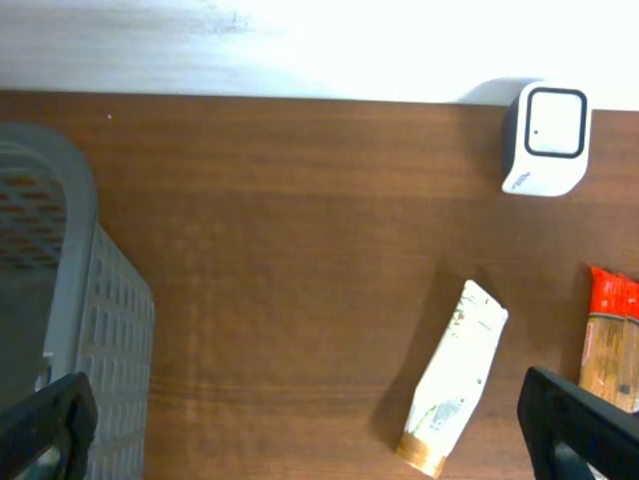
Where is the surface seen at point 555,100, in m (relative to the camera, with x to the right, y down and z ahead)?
(0.291, -0.172, 0.536)

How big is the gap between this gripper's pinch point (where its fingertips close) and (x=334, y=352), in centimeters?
43.9

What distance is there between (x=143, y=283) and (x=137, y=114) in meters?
0.284

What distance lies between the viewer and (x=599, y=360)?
1.707 ft

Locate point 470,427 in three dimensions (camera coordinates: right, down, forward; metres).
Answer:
(0.174, 0.215, 0.497)

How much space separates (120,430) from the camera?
389mm

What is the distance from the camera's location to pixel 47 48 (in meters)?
0.557

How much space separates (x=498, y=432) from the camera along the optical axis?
495 mm

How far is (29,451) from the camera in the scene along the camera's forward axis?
76 mm

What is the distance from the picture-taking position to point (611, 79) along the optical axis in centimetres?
57.9

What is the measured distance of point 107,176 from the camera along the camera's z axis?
59.2cm

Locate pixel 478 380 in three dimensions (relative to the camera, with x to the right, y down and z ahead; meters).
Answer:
(0.175, 0.155, 0.478)

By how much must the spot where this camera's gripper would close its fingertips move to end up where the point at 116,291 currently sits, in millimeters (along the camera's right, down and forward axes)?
(-177, 11, 283)

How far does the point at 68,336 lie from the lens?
0.804 ft

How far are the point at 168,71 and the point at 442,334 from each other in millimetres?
503

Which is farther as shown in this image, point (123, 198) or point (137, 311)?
point (123, 198)

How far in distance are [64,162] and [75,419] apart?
24.1 cm

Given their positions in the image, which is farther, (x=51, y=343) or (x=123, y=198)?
(x=123, y=198)

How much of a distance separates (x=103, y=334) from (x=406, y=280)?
35.4 centimetres

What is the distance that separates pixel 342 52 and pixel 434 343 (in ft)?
1.246

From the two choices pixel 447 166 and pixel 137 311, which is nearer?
pixel 137 311

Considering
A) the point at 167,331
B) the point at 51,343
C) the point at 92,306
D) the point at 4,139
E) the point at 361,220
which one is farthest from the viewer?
the point at 361,220

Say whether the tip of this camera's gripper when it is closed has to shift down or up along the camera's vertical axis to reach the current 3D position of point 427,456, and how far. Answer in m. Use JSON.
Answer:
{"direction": "down", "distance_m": 0.194}

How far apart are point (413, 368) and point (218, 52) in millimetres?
465

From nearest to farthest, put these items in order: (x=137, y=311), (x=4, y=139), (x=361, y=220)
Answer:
(x=4, y=139) < (x=137, y=311) < (x=361, y=220)

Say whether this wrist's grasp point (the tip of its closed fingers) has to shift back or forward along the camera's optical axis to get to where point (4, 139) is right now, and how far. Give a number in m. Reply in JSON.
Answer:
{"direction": "forward", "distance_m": 0.187}

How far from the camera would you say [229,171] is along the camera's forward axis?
0.597m
